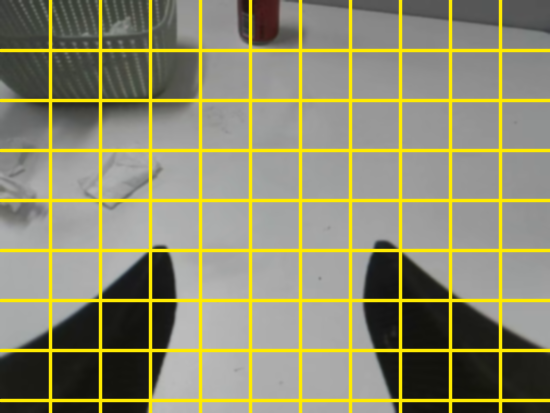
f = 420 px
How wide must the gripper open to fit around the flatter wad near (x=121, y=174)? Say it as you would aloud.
Four centimetres.
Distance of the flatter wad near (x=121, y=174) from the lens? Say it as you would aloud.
Forty centimetres.
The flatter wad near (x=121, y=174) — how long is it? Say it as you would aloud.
Seven centimetres.
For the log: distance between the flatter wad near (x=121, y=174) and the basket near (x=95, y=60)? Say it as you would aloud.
Twelve centimetres.
